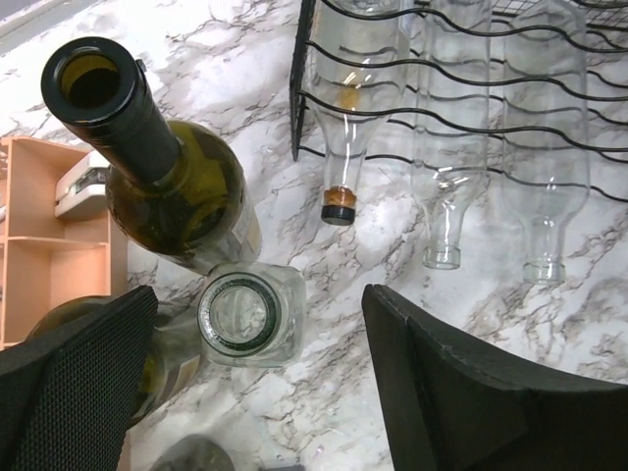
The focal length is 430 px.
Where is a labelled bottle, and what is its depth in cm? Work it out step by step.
Position in the image: (176, 188)
Opposite edges: (107, 184), (202, 126)
Apparent size = sqrt((202 - 107)^2 + (184 - 126)^2) = 111 px
Real size ≈ 5.5 cm
Distance from the camera = focal length * real size / apparent size = 430 * 5.5 / 111 = 21.3 cm
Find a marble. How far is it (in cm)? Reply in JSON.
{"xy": [294, 414], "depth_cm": 38.5}
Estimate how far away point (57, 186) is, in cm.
39.0
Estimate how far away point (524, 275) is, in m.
0.37
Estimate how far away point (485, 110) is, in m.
0.43
